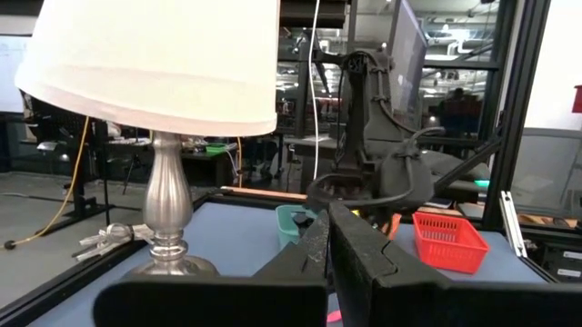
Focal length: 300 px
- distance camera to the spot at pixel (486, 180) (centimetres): 91.8
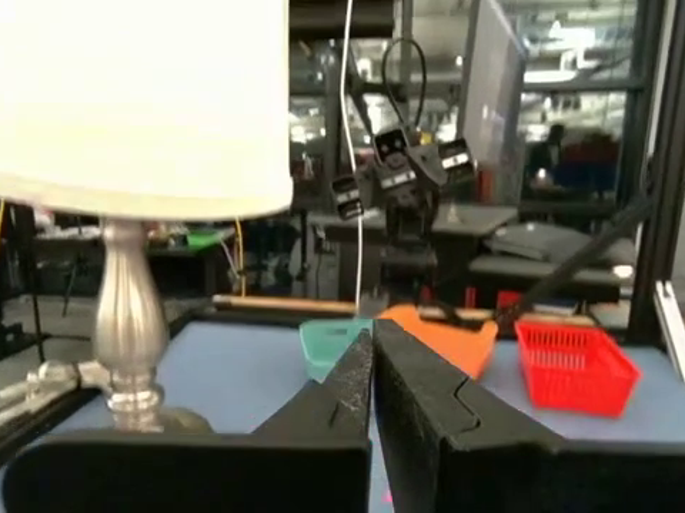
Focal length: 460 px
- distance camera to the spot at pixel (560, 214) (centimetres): 356.4
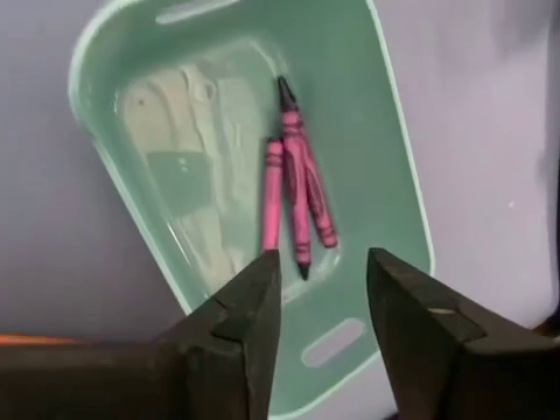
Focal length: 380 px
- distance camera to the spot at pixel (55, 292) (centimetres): 15.5
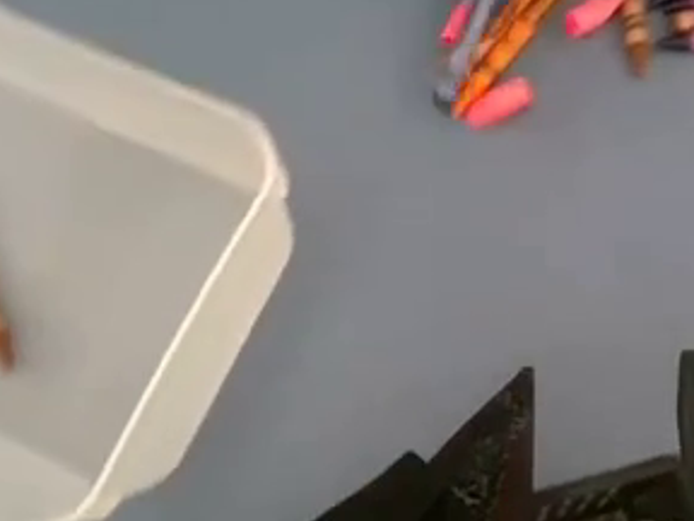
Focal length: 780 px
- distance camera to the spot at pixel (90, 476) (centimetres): 28.5
